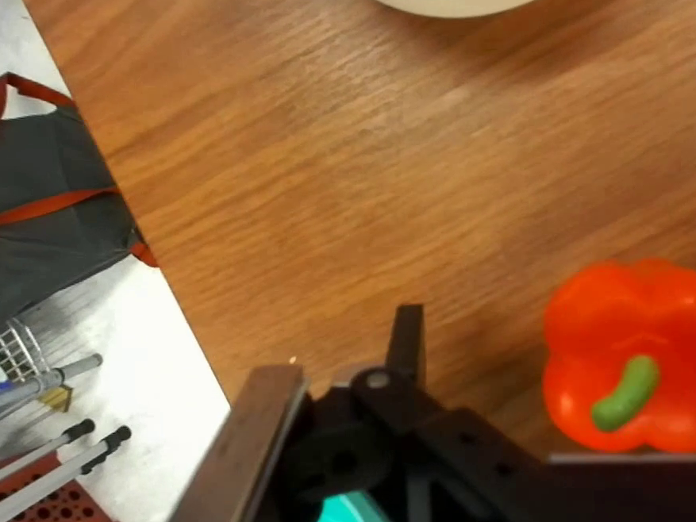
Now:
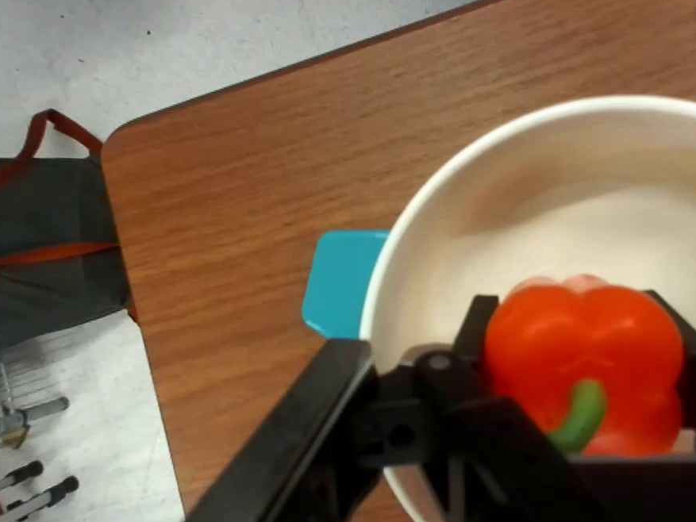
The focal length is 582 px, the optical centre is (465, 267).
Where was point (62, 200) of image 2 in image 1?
[39, 154]
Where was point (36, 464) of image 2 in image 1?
[87, 422]
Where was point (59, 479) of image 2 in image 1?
[111, 430]
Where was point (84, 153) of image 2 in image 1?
[51, 108]
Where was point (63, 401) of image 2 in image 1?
[97, 357]
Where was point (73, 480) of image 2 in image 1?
[125, 429]
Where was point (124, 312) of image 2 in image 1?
[131, 257]
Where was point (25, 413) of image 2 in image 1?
[62, 371]
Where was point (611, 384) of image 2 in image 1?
moved
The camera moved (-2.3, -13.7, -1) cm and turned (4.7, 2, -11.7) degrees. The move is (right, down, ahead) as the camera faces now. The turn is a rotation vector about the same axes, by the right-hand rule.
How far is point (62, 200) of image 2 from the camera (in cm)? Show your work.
Same point in image 1: (39, 154)
Lens distortion: small
Without the rotation = (39, 154) rotated by (-4.7, -2, 11.7) degrees = (43, 114)
Disparity in y = 114 - 200 = -86 px
Pixels from centre = 114 - 267 = -153 px
Depth = (focal length * move down - pixels from centre * move ahead) / disparity = (582 * (-13.7) - (-153) * (-1)) / (-86) = (-7973.4 - 153) / (-86) = -8126.4 / (-86) = 94.5 cm
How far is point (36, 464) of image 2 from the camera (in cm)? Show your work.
Same point in image 1: (87, 422)
Lens distortion: small
Without the rotation = (87, 422) rotated by (-4.7, -2, 11.7) degrees = (19, 392)
Disparity in y = 392 - 464 = -72 px
Pixels from centre = 392 - 267 = 125 px
Depth = (focal length * move down - pixels from centre * move ahead) / disparity = (582 * (-13.7) - 125 * (-1)) / (-72) = (-7973.4 - (-125)) / (-72) = -7848.4 / (-72) = 109.0 cm
